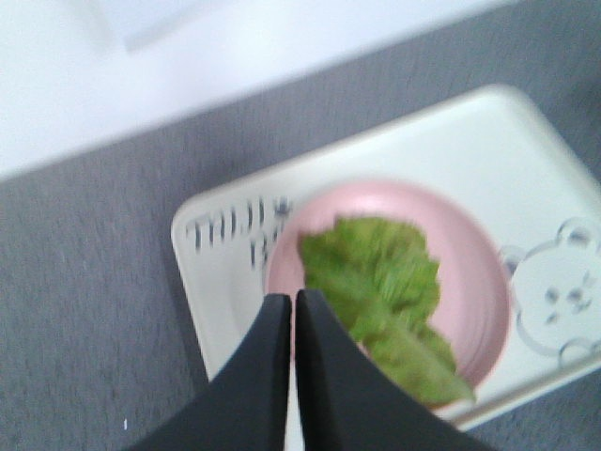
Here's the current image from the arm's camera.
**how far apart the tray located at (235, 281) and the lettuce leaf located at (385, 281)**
approximately 13.5 cm

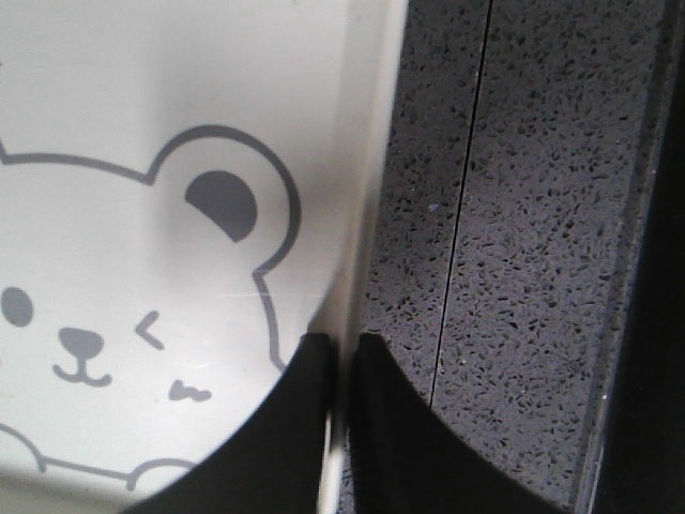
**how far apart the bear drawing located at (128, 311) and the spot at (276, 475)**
approximately 8.2 cm

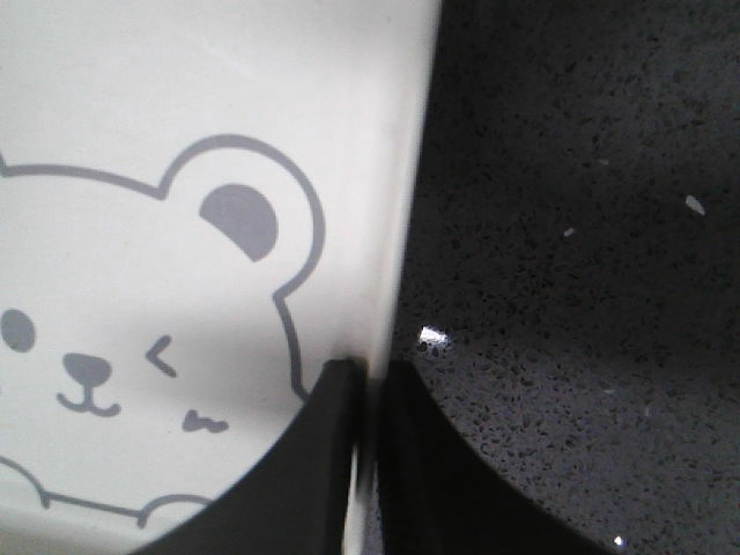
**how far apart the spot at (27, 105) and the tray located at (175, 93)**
approximately 3.1 cm

